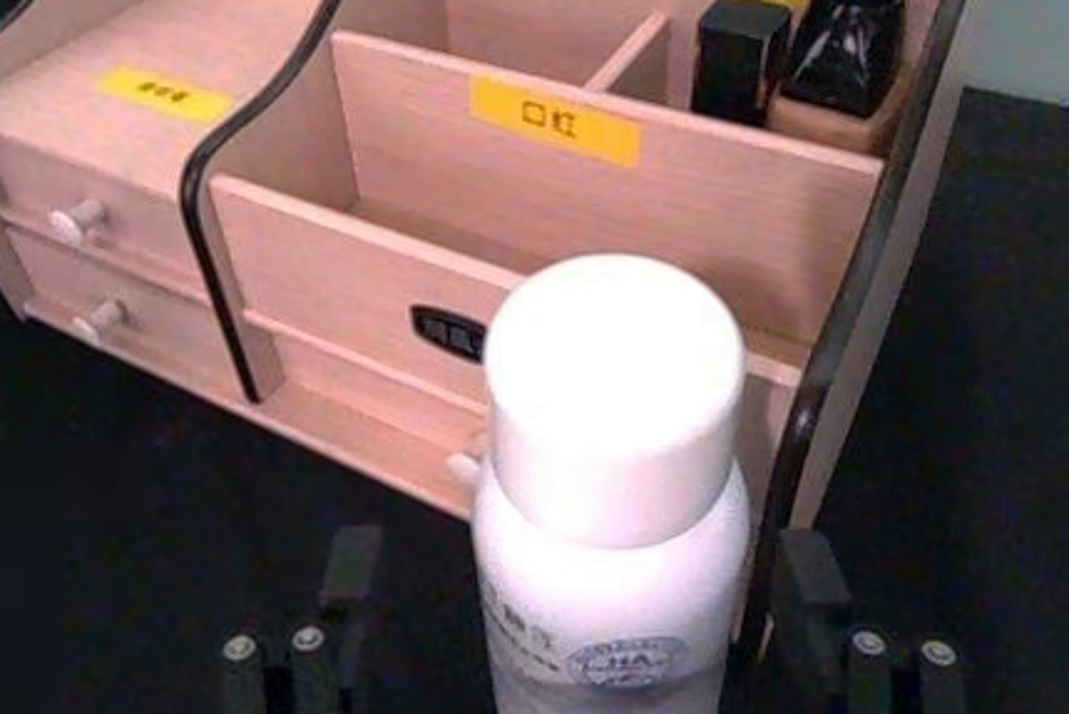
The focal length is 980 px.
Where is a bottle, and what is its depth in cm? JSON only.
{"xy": [610, 526], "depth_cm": 13.3}
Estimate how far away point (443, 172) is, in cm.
29.4
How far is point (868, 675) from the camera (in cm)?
13.0
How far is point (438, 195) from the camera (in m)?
0.301
